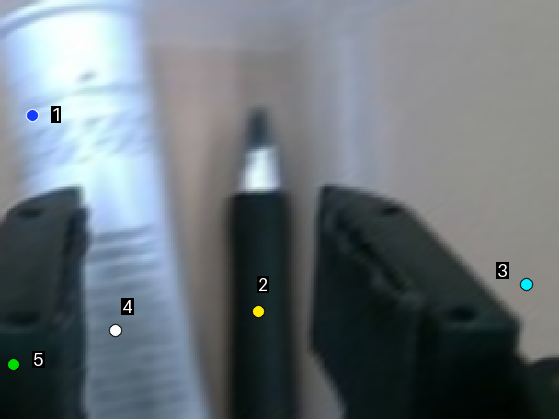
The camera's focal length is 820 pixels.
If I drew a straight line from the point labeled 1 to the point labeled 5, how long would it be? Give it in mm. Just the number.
66

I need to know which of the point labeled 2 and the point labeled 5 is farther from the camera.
point labeled 2

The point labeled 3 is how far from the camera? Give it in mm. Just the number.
159

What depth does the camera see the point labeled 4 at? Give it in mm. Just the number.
124

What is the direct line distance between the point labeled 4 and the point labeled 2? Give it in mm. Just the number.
25

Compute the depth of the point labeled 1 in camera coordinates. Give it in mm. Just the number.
126

